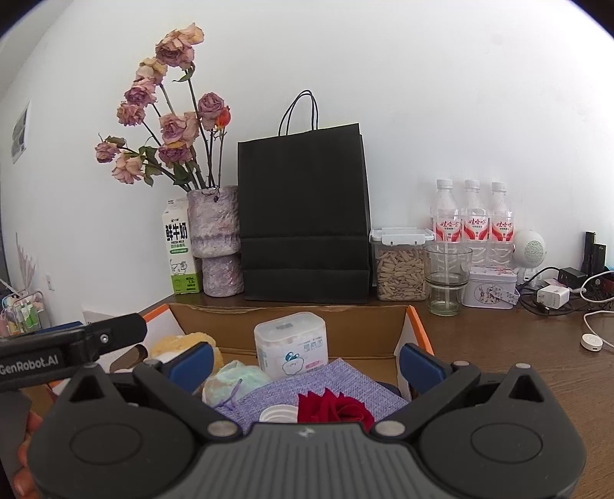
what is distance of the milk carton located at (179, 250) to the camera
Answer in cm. 62.9 cm
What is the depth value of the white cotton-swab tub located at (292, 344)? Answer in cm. 24.1 cm
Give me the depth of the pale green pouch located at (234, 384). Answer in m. 0.215 m
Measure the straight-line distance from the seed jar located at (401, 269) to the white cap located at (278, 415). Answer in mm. 377 mm
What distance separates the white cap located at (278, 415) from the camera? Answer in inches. 7.1 in
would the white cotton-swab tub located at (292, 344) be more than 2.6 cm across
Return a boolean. true
